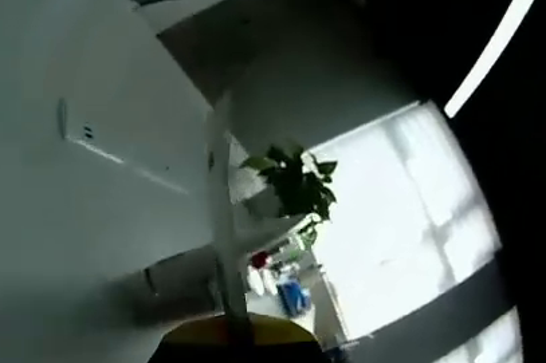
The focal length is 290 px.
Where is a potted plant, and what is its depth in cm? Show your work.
Position in the image: (299, 180)
Edges: (255, 157), (329, 208)
Size in the image = sqrt((329 - 255)^2 + (208 - 157)^2) = 90 px
Real size ≈ 35.7 cm
Distance = focal length * real size / size in the image = 290 * 35.7 / 90 = 115.0 cm
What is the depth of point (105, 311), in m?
0.20
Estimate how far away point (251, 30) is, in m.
2.93
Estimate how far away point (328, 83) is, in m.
2.62
